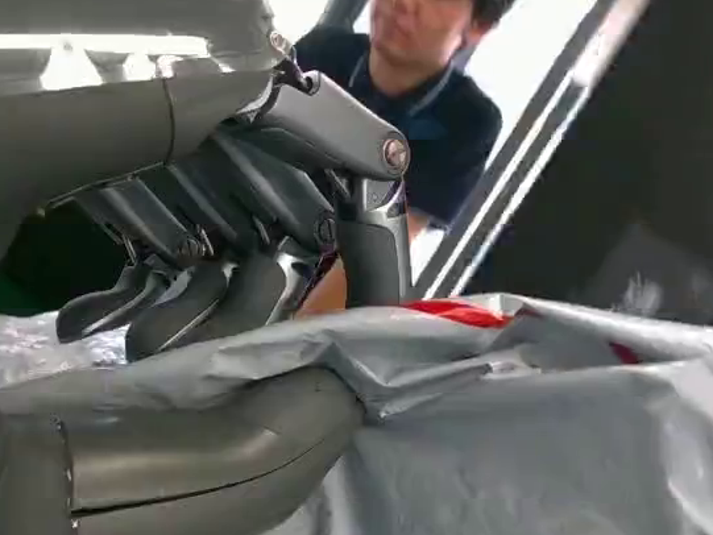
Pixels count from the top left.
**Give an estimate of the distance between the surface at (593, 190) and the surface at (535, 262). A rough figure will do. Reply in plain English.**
Close to 4 centimetres.

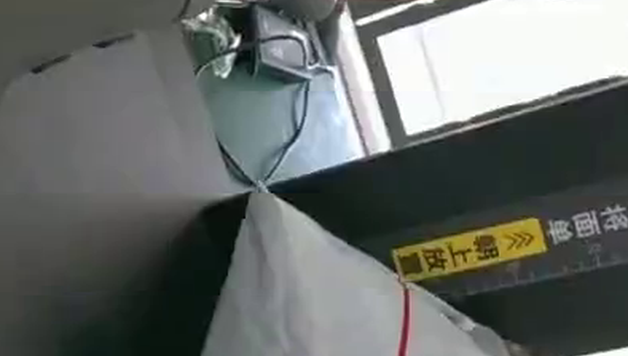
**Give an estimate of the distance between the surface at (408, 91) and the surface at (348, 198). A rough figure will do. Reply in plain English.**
Close to 258 centimetres.

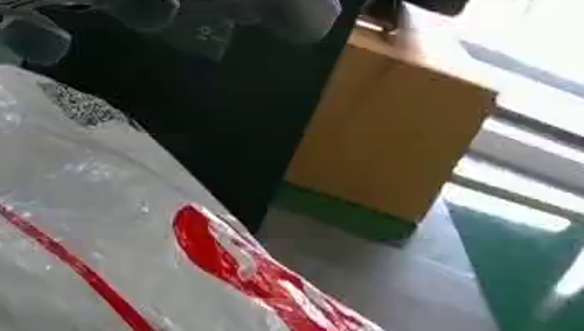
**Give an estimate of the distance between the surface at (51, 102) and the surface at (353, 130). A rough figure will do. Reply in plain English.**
Close to 31 centimetres.

